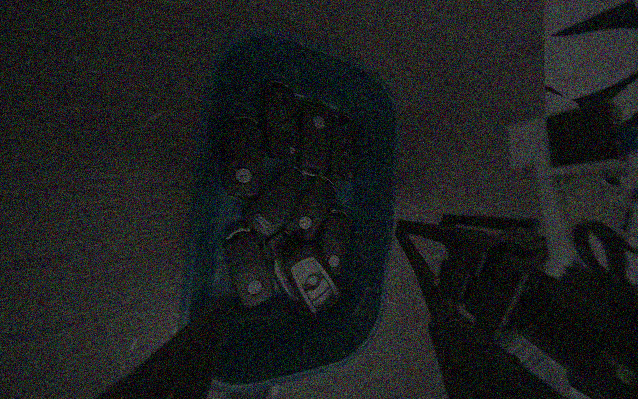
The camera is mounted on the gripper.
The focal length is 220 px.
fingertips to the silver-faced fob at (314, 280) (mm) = 118
